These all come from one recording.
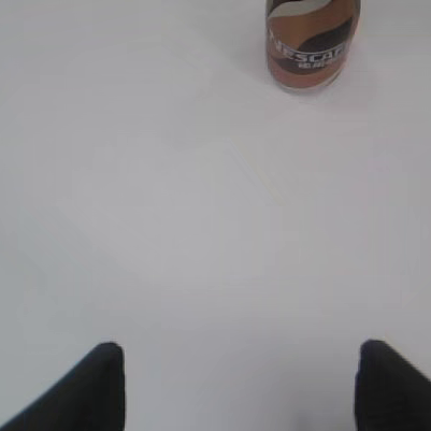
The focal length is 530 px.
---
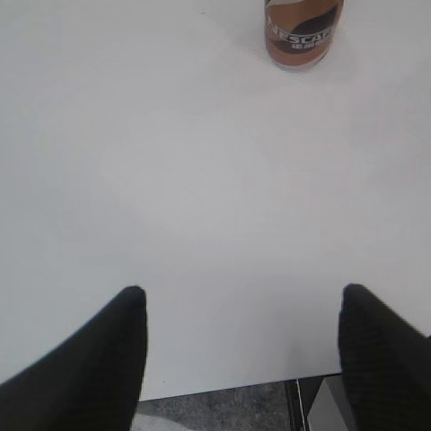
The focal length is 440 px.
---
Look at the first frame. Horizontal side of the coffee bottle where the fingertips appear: left
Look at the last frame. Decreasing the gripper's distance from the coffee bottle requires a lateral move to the right.
